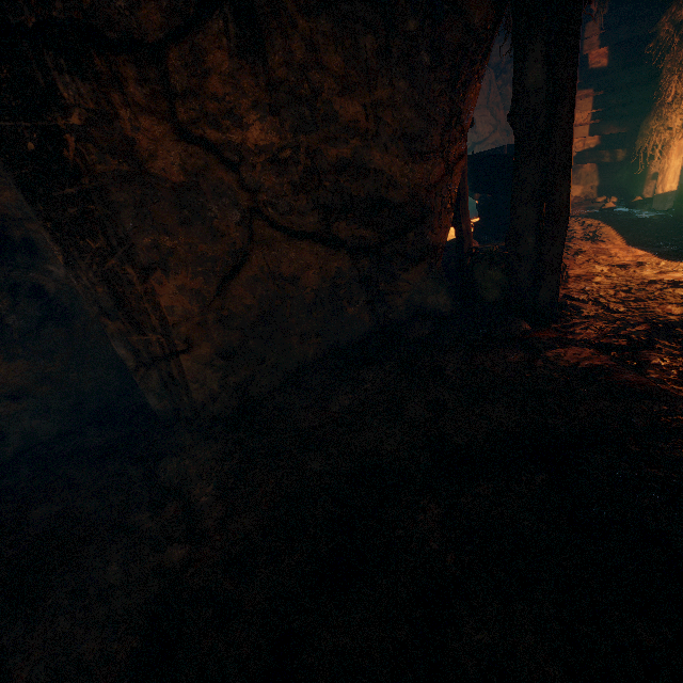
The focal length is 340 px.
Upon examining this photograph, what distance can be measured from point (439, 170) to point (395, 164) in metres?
0.60

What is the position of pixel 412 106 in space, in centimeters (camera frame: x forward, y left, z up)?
(324, -67, 223)

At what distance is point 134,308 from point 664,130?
8.64m

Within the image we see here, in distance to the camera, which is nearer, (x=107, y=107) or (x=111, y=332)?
(x=107, y=107)

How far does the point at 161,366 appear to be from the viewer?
3.61 meters

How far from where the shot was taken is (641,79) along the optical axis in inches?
246

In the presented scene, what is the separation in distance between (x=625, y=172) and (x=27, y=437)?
37.7 feet

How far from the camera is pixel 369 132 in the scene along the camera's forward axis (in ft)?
10.7

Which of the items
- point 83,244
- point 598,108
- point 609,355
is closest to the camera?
point 83,244

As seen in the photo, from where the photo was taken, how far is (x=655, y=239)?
17.7ft

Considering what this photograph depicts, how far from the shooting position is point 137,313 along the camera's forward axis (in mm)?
3350

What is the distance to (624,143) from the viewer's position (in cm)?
717

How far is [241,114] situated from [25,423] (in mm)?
4380

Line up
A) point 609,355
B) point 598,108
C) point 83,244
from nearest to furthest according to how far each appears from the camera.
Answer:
1. point 83,244
2. point 609,355
3. point 598,108

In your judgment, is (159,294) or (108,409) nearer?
(159,294)

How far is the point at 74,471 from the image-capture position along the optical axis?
3.38 m

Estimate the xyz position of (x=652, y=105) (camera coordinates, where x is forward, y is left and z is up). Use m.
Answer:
(5.97, -5.44, 4.13)

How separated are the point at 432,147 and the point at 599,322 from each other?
2626 mm

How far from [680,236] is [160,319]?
7.46 meters

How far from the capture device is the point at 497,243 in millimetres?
6605

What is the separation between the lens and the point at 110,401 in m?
4.60

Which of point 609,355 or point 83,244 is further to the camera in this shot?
point 609,355

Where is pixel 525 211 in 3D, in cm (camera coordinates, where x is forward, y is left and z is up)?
(364, -196, 138)
